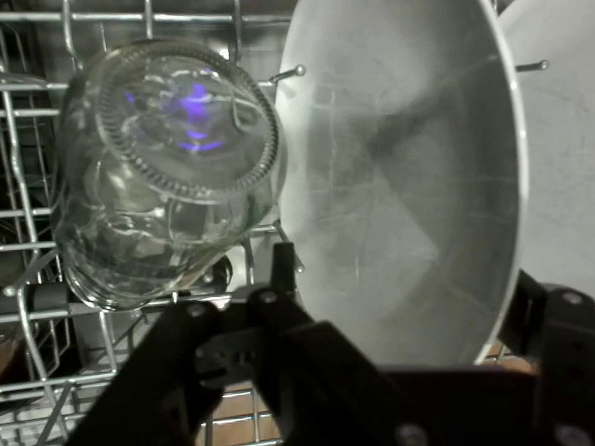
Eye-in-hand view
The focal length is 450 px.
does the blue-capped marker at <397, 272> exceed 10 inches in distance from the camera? I can't see the blue-capped marker here.
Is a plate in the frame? Yes.
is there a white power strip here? No.
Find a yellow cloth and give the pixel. I can't answer that: there isn't a yellow cloth in the photo.
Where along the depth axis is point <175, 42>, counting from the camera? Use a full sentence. The picture puts point <175, 42> at a depth of 6.1 inches.
